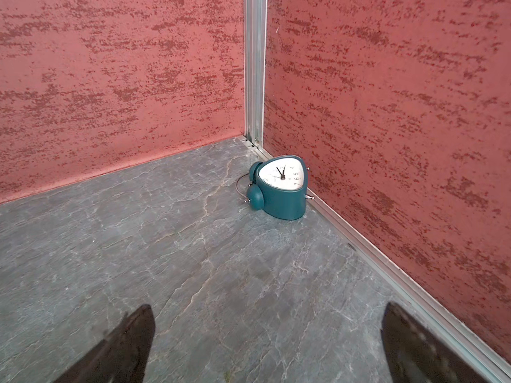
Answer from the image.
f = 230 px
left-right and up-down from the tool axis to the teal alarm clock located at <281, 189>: 2.7 cm to the right and 5.7 cm down
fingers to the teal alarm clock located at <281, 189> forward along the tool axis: 21.7 cm
